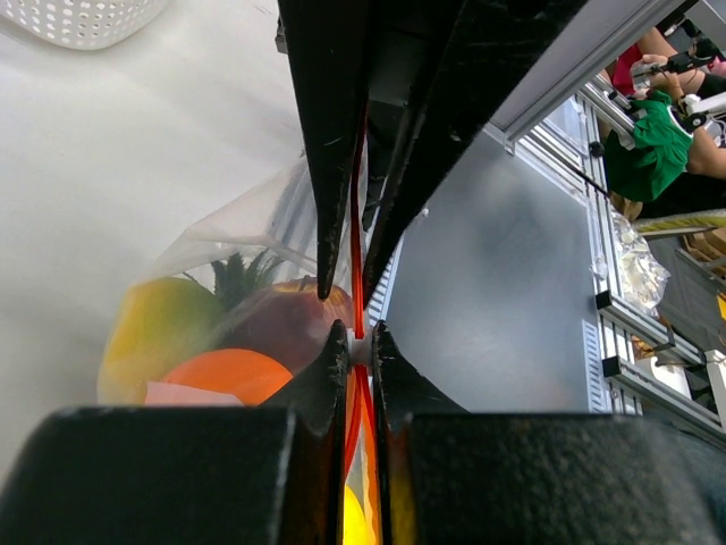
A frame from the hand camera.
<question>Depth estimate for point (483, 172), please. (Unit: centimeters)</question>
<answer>72.0 centimeters</answer>
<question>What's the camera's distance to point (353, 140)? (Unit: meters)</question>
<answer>0.133 meters</answer>
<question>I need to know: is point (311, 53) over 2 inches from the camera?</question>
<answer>yep</answer>
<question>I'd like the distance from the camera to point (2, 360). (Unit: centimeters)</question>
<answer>29.4 centimeters</answer>
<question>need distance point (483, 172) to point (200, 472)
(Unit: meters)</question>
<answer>0.741 meters</answer>
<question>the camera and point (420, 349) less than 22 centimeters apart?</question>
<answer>nope</answer>
